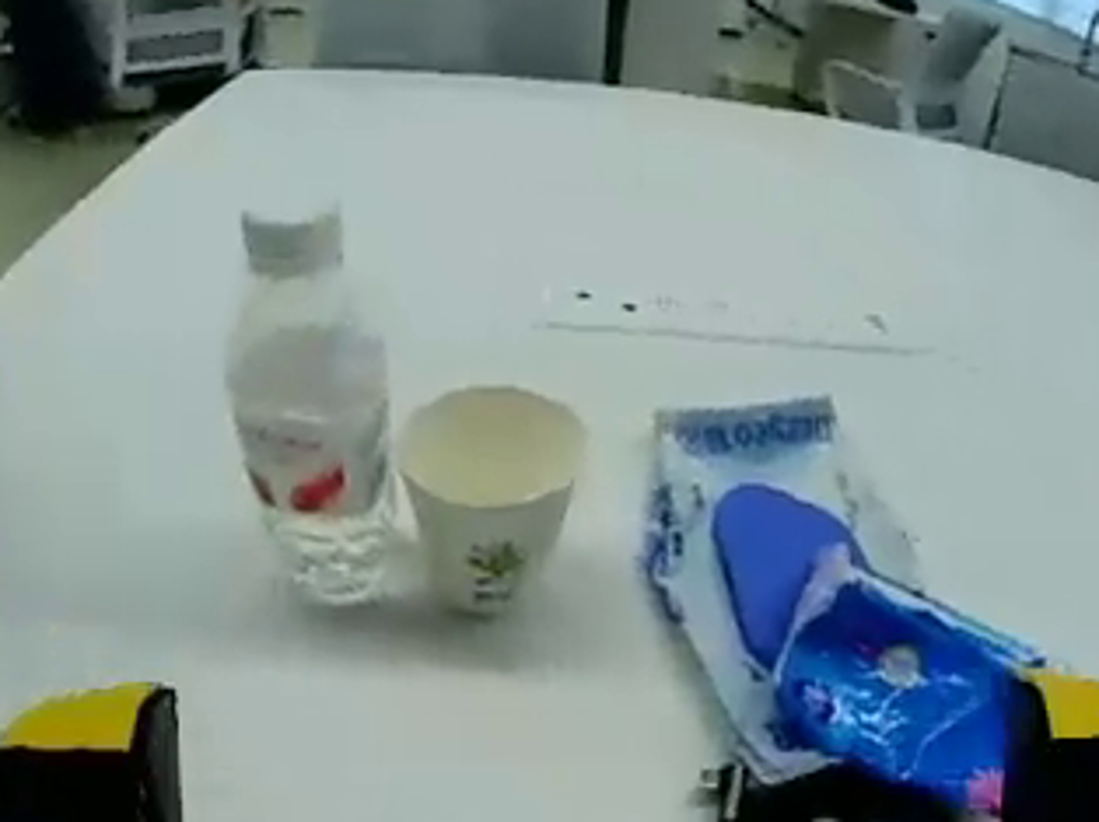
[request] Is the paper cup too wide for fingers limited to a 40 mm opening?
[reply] yes
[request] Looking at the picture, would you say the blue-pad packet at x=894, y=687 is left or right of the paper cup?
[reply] right
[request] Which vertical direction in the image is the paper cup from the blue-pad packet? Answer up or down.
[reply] up
